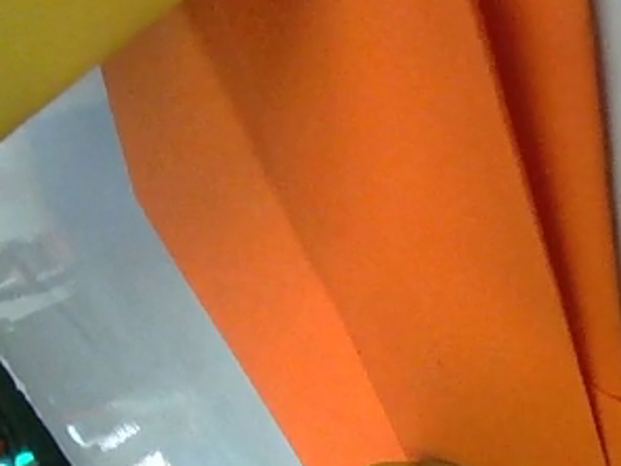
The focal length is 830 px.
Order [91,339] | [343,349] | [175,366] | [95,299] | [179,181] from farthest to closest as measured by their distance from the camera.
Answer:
[91,339]
[95,299]
[175,366]
[179,181]
[343,349]

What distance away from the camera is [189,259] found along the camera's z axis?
13.6 centimetres

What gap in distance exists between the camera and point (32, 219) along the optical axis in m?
0.23

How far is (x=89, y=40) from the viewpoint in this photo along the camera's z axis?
6.5 cm

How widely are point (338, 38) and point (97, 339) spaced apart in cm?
16.0

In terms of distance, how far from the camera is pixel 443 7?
6.3 cm

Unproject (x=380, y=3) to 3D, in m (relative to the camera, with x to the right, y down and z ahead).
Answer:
(0.006, -0.019, 0.069)

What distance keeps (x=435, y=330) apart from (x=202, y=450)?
109mm

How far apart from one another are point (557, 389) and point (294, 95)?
0.04m

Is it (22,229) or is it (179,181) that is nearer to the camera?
(179,181)

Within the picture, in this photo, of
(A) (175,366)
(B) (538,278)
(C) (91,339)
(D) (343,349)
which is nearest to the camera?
(B) (538,278)

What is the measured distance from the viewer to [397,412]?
0.10 m

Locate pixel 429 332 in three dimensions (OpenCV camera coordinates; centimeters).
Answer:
(1.2, 1.0, 8.4)

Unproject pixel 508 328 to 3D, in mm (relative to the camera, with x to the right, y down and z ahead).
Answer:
(18, 9, 72)

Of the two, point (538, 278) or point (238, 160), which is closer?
point (538, 278)

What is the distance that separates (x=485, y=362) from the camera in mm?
77

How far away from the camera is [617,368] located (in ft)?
0.21

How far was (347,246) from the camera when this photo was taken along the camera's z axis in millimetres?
91

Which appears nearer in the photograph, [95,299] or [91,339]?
[95,299]

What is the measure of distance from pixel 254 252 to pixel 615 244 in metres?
0.06

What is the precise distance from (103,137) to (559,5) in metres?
0.11

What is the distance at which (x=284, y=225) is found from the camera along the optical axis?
10.2 centimetres

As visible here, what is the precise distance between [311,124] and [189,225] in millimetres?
48
